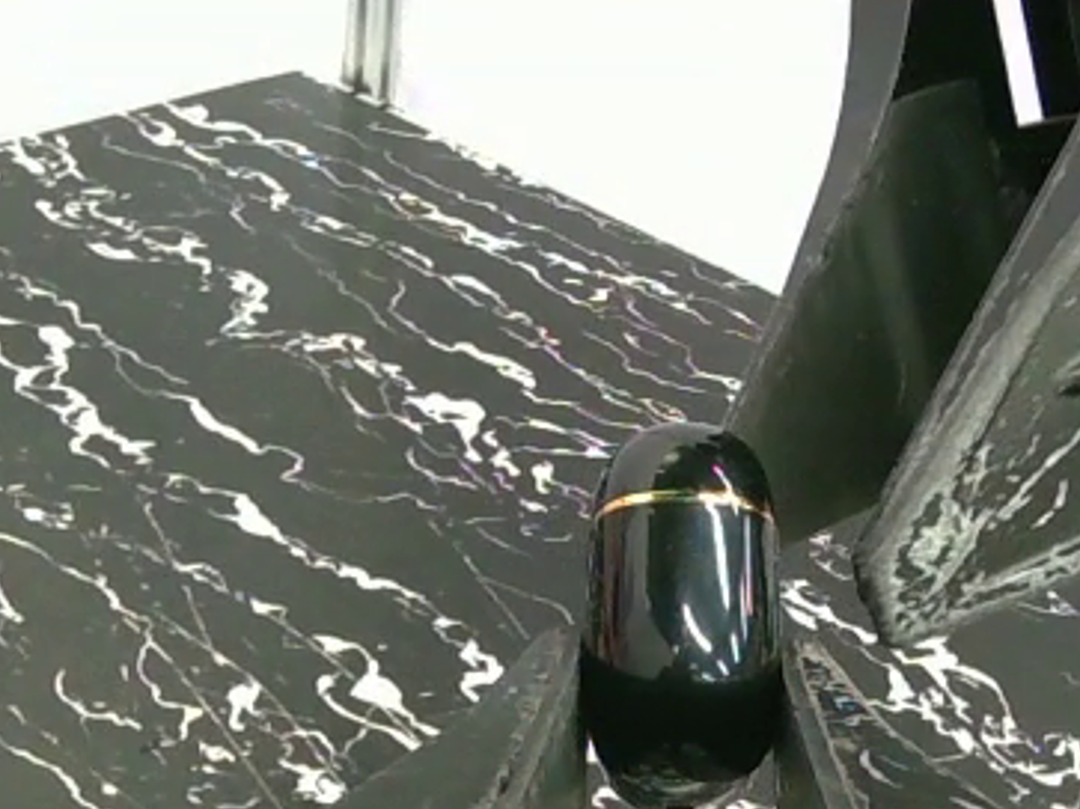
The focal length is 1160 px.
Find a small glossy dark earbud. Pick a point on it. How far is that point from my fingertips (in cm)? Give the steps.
Where the fingertips would meet: pixel (676, 667), depth: about 14.9 cm
Small glossy dark earbud: pixel (682, 682), depth: about 12.3 cm
Ahead = object depth - fingertip depth = 12.3 - 14.9 = -2.6 cm
Right of the fingertips: about 0.1 cm
Down from the fingertips: about -0.2 cm
Straight-line distance = sqrt(ahead^2 + right^2 + down^2) = sqrt((-2.6)^2 + 0.1^2 + (-0.2)^2) = 2.6 cm
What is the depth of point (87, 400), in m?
0.532
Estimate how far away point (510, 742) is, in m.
0.103
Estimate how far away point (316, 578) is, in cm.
48.1
